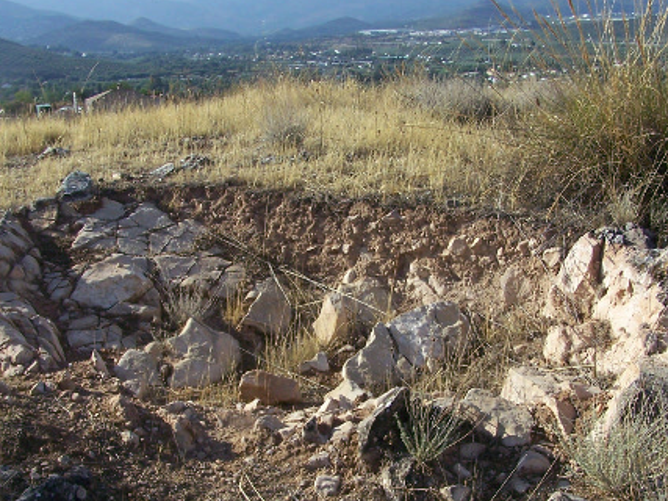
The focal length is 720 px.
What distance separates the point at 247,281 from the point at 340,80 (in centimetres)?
447

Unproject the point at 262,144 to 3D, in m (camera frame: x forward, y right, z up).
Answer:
(6.98, -0.69, 0.99)

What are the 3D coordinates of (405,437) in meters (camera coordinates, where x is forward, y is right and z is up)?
(3.27, 0.33, -0.87)

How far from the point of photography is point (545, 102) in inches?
213

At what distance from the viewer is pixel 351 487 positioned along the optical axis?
3227mm

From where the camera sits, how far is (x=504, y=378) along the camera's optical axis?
4112 millimetres

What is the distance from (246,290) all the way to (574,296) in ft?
7.50

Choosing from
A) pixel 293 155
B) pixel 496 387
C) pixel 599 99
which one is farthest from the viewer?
pixel 293 155

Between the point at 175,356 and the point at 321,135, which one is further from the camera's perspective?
the point at 321,135

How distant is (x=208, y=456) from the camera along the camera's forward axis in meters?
3.55

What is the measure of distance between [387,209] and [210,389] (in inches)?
81.8

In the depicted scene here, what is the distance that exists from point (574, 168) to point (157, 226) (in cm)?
315

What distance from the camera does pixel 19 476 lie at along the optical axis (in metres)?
2.99

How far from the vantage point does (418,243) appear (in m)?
5.33

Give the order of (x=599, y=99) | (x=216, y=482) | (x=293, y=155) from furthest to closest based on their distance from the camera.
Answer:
(x=293, y=155) > (x=599, y=99) > (x=216, y=482)

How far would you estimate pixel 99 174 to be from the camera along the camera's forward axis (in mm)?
6379

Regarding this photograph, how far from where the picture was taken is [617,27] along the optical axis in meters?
5.14

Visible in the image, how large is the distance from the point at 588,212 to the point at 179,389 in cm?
290

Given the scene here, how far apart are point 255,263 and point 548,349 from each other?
2290 millimetres

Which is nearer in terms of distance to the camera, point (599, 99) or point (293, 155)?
point (599, 99)

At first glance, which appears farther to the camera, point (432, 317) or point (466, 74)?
point (466, 74)

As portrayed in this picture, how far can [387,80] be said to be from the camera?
29.1ft

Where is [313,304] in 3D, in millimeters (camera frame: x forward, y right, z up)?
(5239, -149, -401)
